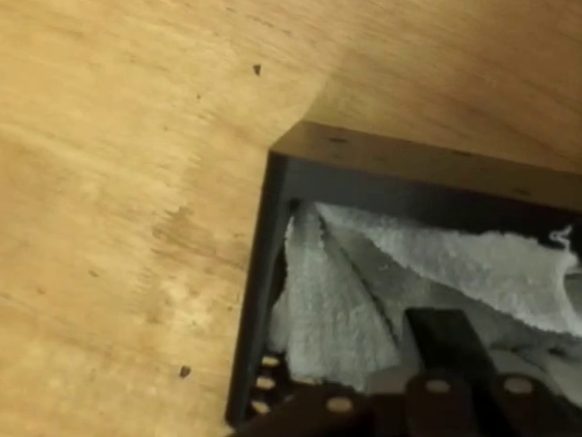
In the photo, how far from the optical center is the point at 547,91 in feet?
0.967

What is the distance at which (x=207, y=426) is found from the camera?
33.7 cm

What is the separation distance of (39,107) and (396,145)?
15.7 centimetres

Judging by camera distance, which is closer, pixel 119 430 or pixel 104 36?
pixel 104 36

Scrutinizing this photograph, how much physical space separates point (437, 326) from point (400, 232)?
3.4 centimetres

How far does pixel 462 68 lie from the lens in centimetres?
29.6

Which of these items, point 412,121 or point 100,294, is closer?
point 412,121

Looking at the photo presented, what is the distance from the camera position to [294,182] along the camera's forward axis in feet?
0.569

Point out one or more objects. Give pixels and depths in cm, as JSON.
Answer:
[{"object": "white towel", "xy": [510, 265], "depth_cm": 16.6}]

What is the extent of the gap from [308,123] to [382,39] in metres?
0.047

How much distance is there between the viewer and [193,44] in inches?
11.91

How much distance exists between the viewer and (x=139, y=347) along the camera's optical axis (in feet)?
1.088

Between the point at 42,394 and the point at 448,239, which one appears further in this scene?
the point at 42,394

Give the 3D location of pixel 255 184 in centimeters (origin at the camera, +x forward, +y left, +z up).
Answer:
(31.2, 1.5, 1.5)

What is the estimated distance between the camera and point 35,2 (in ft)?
0.997

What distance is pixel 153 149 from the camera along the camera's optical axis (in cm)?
31.2

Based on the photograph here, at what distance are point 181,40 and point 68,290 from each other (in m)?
0.125

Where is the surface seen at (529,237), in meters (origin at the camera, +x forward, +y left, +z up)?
(0.170, -0.058, -0.005)
